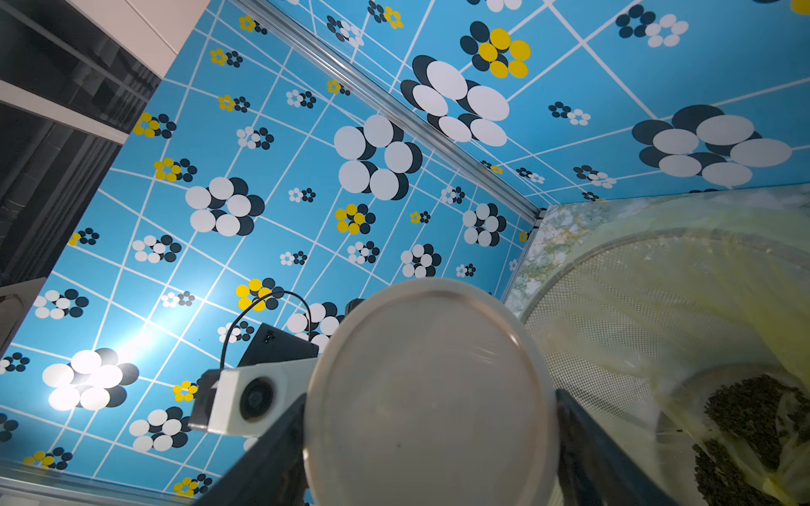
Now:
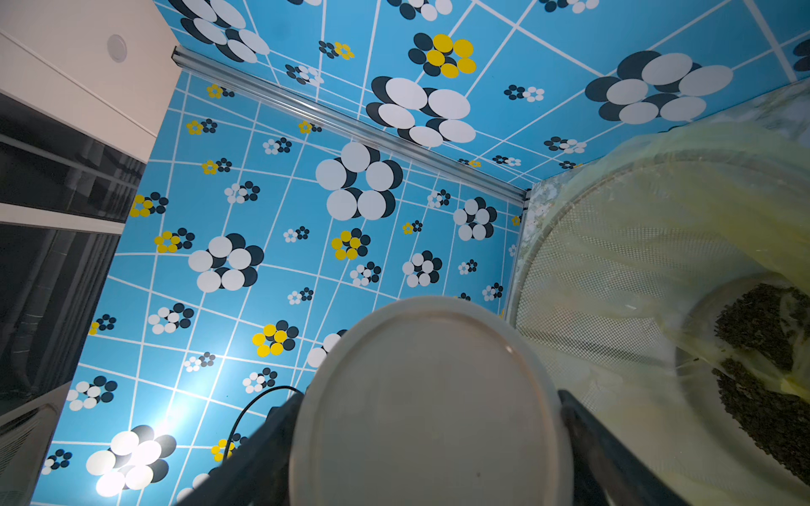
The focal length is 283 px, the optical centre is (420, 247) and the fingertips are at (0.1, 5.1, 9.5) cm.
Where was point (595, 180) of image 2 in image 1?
[636, 233]
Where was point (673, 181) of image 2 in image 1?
[723, 262]
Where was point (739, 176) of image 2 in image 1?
[807, 282]
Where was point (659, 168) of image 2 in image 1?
[713, 244]
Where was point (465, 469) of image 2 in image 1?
out of view
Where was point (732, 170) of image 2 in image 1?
[803, 275]
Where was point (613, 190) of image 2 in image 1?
[652, 250]
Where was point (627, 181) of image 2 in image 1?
[672, 245]
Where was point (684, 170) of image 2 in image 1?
[743, 255]
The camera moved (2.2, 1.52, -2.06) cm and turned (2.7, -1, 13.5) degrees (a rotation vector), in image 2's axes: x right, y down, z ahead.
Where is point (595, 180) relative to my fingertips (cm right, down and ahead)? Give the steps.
In image 1: (636, 233)
Lens distortion: small
With the camera's turn undone = (636, 233) rotated by (-2.7, 1, -13.5) degrees = (635, 195)
Shift in x = 635 - 595 = 40 px
Pixels from centre = 635 - 420 = 215 px
Depth = (focal length * move right - pixels from centre * move ahead) / shift = (283 * 2.2 - 215 * (-2.06)) / 40 = (622.6 - (-442.9)) / 40 = 1065.5 / 40 = 26.6 cm
Right of the camera ≈ 16.4 cm
Down from the camera ≈ -6.0 cm
From the fingertips = (right, down, depth) - fingertips = (16.4, -6.0, 26.6) - (0.1, 5.1, 9.5) = (16.3, -11.1, 17.1) cm
Between the fingers? no
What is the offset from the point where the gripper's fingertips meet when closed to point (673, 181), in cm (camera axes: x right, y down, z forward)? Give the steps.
In image 1: (723, 262)
Lens distortion: small
With the camera's turn undone = (723, 262) rotated by (-2.7, 1, -13.5) degrees = (730, 203)
Shift in x = 730 - 673 = 57 px
Pixels from centre = 730 - 420 = 310 px
Depth = (focal length * move right - pixels from centre * move ahead) / shift = (283 * 2.2 - 310 * (-2.06)) / 57 = (622.6 - (-638.6)) / 57 = 1261.2 / 57 = 22.1 cm
Right of the camera ≈ 19.7 cm
Down from the camera ≈ -4.8 cm
From the fingertips = (right, down, depth) - fingertips = (19.7, -4.8, 22.1) - (0.1, 5.1, 9.5) = (19.6, -9.9, 12.6) cm
Between the fingers? no
